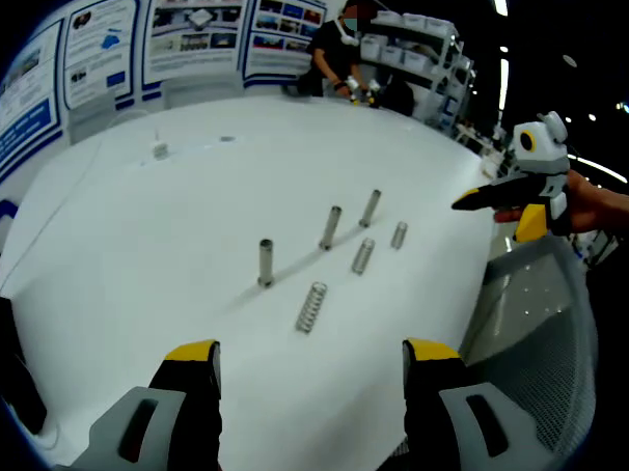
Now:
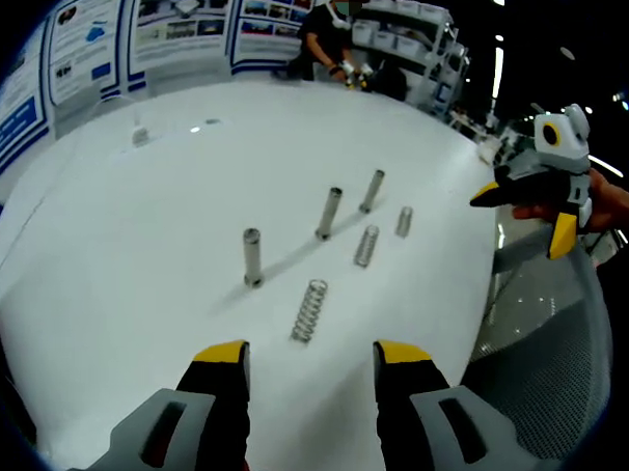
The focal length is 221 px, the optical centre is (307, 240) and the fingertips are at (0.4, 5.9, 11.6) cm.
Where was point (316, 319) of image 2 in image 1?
[316, 314]
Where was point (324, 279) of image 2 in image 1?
[324, 282]
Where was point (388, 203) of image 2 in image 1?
[385, 219]
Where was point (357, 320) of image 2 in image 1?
[353, 318]
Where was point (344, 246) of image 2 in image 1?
[343, 255]
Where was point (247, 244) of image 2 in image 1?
[263, 251]
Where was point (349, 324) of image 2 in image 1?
[345, 320]
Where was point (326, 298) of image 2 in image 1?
[325, 298]
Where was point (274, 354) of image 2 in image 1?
[280, 343]
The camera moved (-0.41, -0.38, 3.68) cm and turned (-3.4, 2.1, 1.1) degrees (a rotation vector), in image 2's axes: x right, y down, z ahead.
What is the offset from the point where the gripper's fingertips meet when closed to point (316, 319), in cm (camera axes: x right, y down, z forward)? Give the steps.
Same point in image 1: (316, 314)
Lens distortion: small
Corrected for the turn = (316, 314) rotated by (3.4, -2.1, -1.1) degrees = (309, 300)
Disparity in y = 300 − 319 = -19 px
Pixels from centre = 300 − 240 = 60 px
Depth = (focal length × move down − pixels from centre × move ahead) / disparity = (221 × (-0.38) − 60 × 3.68) / (-19) = (-83.98 − 220.8) / (-19) = -304.78 / (-19) = 16.0 cm
Right of the camera ≈ 0.6 cm
Down from the camera ≈ 6.0 cm
From the fingertips = (right, down, depth) − fingertips = (0.6, 6.0, 16.0) − (0.4, 5.9, 11.6) = (0.2, 0.1, 4.4) cm
Between the fingers? no
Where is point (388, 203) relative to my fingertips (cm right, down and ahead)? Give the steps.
Same point in image 1: (385, 219)
Lens distortion: small
Corrected for the turn = (385, 219) rotated by (3.4, -2.1, -1.1) degrees = (376, 205)
Disparity in x = 376 − 388 = -12 px
Pixels from centre = 376 − 307 = 69 px
Depth = (focal length × move right − pixels from centre × move ahead) / disparity = (221 × (-0.41) − 69 × 3.68) / (-12) = (-90.61 − 253.92) / (-12) = -344.53 / (-12) = 28.7 cm
Right of the camera ≈ 11.2 cm
Down from the camera ≈ -5.1 cm
From the fingertips = (right, down, depth) − fingertips = (11.2, -5.1, 28.7) − (0.4, 5.9, 11.6) = (10.8, -11.0, 17.1) cm
Between the fingers? no
